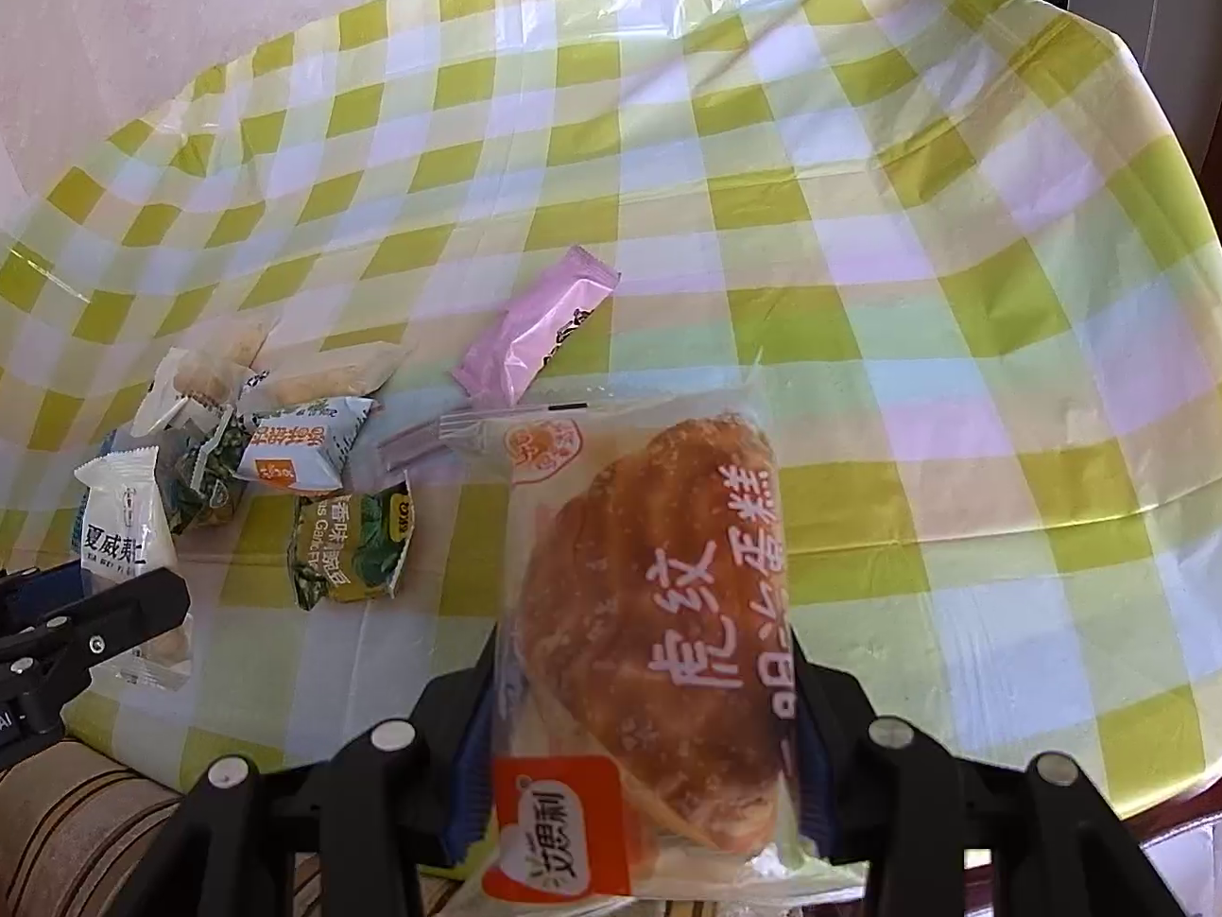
Must the green packet at column 354, row 553 go left or right to be in the horizontal centre of the picture?
right
To get to the orange-and-white packet at column 298, row 453 in this view, which way must the pink packet at column 539, row 325 slide, left or right?
left
Robot gripper fingers open to 0.013 m: is the pink packet at column 539, row 325 too wide to fit between them?
Yes.
To reach the pink packet at column 539, row 325, which vertical direction in the picture must the green packet at column 354, row 553 travel?
up
